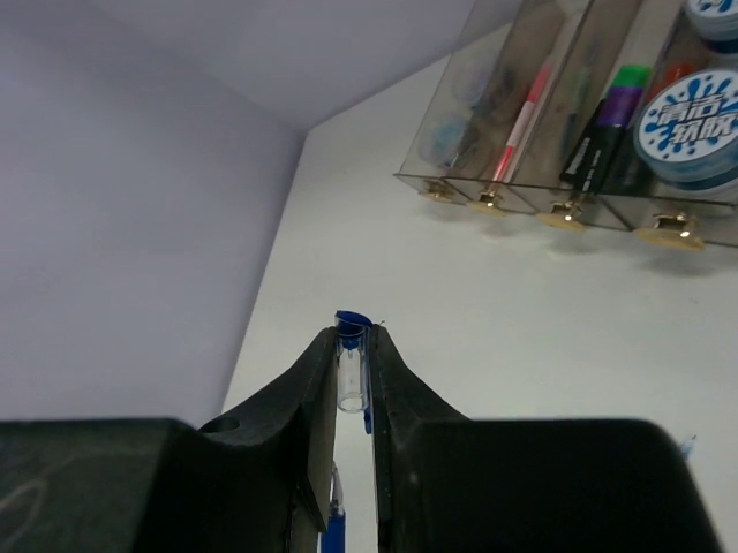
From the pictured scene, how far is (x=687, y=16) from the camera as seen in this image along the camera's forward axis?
295mm

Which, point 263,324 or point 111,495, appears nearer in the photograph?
point 111,495

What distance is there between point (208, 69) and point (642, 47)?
2.201 feet

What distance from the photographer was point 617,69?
390 mm

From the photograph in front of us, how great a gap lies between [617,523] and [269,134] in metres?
0.910

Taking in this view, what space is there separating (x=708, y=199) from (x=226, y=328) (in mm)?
714

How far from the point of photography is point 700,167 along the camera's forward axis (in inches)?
9.98

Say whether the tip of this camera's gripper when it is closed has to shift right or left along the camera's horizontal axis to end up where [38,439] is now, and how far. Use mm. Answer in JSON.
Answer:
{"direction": "left", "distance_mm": 19}

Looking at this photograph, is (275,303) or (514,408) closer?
(514,408)

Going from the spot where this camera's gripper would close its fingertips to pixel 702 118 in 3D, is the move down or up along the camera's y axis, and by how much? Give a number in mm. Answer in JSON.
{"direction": "up", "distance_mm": 111}

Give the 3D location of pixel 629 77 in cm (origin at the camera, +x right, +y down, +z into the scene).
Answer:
(20.4, -16.0, 35.6)

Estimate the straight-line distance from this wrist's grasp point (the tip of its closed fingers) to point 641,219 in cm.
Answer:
25.1

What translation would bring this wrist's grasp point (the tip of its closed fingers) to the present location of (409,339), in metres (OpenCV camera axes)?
(0.046, 0.044, 0.332)

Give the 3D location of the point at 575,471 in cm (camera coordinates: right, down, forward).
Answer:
(1.4, 1.3, 3.1)

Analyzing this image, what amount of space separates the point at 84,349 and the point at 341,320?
0.676m

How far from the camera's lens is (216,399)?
2.576 ft

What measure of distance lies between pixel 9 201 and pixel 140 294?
0.691 ft

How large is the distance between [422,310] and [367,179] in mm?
258

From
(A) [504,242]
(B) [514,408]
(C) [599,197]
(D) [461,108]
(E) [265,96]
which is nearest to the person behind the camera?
(C) [599,197]

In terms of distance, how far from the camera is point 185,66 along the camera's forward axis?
772mm

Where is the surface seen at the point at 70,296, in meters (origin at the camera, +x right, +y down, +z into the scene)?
(-0.440, 0.025, 0.660)

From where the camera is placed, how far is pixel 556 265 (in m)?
0.378

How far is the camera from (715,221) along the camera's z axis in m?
0.260

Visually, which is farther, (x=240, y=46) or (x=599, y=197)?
(x=240, y=46)

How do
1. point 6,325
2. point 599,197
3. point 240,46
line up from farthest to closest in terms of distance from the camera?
point 240,46, point 6,325, point 599,197

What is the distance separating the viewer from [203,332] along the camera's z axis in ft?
2.549

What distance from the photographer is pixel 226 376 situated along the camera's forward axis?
2.618 feet
